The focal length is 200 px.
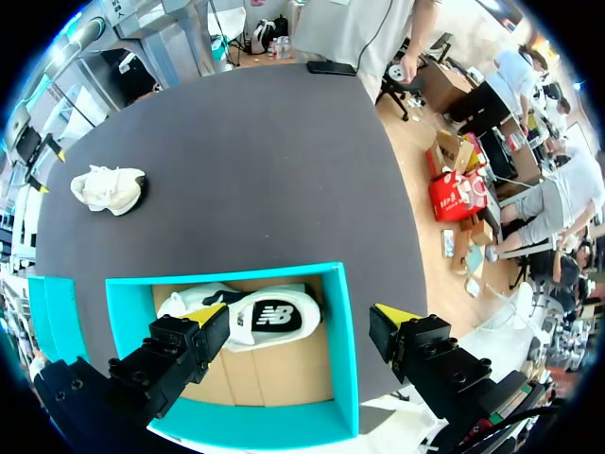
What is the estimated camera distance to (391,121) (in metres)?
1.425

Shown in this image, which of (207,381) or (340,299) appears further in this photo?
(207,381)

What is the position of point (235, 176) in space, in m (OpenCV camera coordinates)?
(-0.138, -0.117, 0.397)

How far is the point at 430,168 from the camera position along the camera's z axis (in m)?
1.319

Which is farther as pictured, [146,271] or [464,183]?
[464,183]

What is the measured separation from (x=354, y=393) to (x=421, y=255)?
1.059 feet

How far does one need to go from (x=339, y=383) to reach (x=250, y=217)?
35.3 cm

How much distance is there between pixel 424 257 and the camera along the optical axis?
1.200 m

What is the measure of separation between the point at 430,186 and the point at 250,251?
146.7 centimetres

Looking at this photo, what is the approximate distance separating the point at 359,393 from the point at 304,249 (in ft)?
1.143

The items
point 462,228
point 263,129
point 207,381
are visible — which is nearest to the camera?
point 207,381

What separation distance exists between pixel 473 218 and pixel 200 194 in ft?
5.713

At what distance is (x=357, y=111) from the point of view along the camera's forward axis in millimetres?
463

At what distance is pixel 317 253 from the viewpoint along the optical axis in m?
0.376

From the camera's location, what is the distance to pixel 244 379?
30.6 centimetres

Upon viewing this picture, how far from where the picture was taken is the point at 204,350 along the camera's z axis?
2.86 inches

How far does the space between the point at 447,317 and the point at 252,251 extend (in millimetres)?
1554

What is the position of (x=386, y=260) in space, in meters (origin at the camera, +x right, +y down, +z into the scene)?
(0.175, 0.059, 0.383)

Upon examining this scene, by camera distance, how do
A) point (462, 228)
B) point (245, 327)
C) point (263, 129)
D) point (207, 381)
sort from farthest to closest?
point (462, 228) > point (263, 129) > point (207, 381) > point (245, 327)

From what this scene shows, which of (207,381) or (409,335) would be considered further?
(207,381)

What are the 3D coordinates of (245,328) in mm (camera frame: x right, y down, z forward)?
(-72, 126, 231)

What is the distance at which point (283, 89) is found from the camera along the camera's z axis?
1.520ft

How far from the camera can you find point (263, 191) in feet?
1.292
